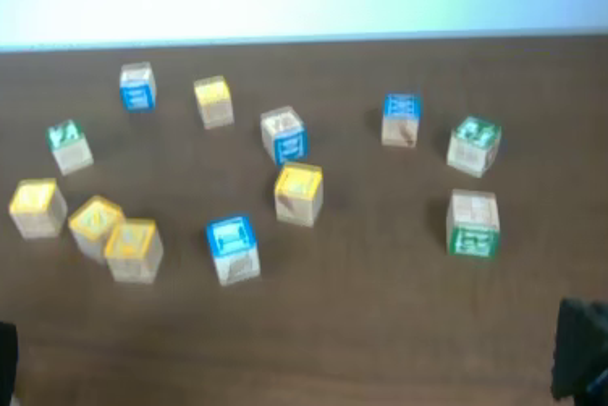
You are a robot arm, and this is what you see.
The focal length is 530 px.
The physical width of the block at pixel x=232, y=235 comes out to 3.1cm.
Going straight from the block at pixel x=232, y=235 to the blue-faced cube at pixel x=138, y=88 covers 23.3cm.
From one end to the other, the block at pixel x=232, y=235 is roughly 4.3cm.
